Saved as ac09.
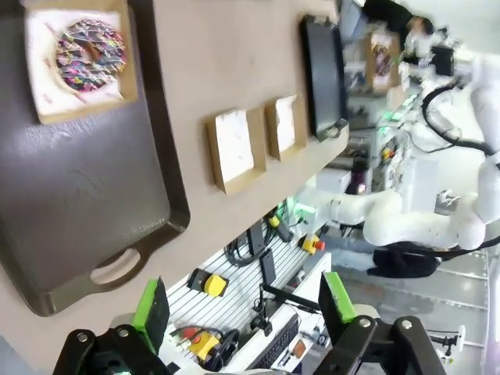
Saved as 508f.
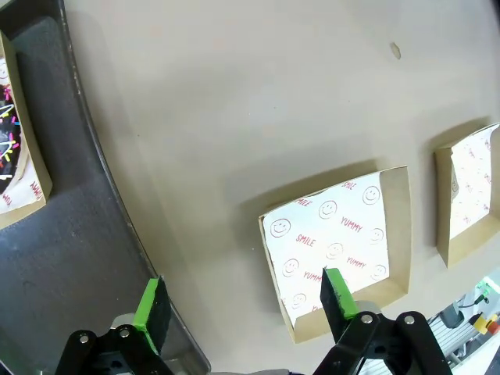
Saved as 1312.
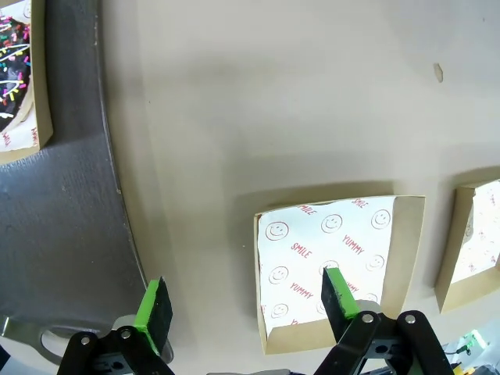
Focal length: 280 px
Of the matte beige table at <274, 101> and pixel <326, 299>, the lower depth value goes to pixel <326, 299>.
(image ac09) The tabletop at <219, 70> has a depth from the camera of 18.9 inches.
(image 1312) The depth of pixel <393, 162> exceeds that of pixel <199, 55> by 1.2 inches.
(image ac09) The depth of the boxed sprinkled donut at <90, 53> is 10.2 inches.
